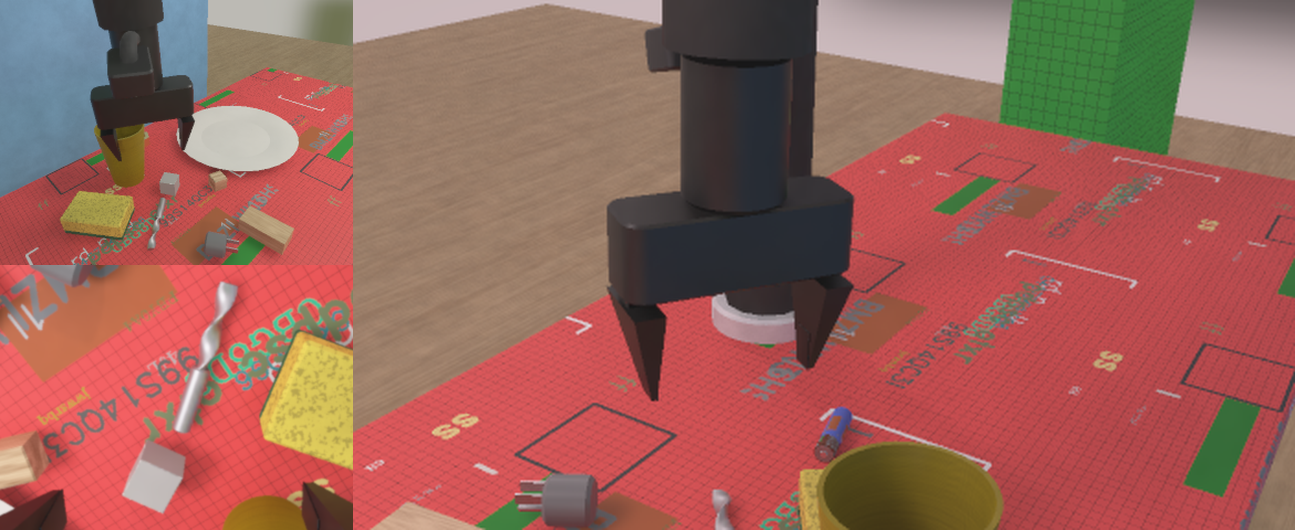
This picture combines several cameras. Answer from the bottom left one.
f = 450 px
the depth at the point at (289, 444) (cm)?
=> 25.6cm from the camera.
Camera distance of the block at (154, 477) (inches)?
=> The camera is 10.8in from the block at (154, 477).
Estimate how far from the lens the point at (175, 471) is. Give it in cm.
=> 27.8cm or so.
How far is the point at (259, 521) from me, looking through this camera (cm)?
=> Looks like 27.5cm.
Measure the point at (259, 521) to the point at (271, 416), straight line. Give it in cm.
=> The distance is about 6.7cm.
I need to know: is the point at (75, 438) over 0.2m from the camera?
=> yes
